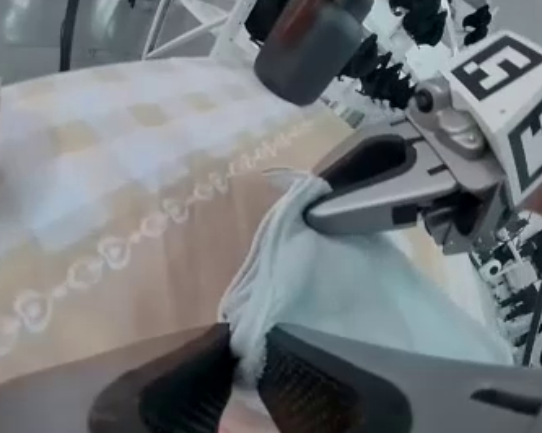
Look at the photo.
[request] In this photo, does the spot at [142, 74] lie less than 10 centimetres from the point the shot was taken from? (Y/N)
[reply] N
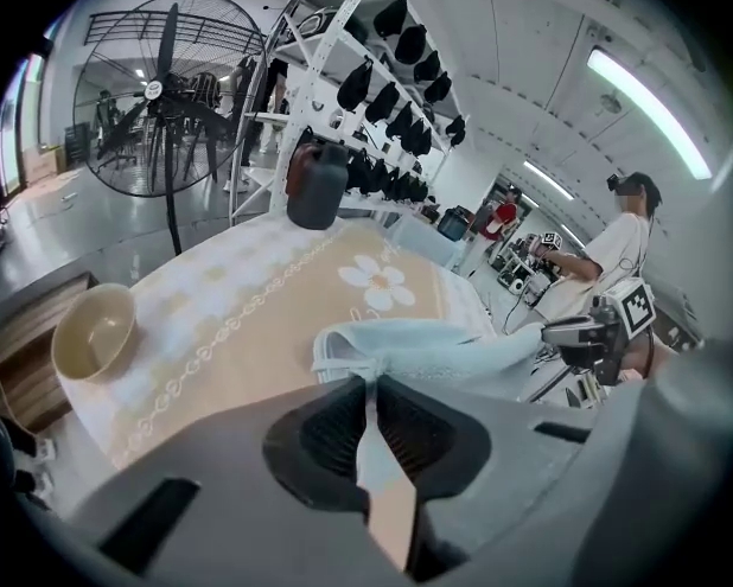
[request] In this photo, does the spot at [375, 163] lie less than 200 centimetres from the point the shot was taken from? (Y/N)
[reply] Y
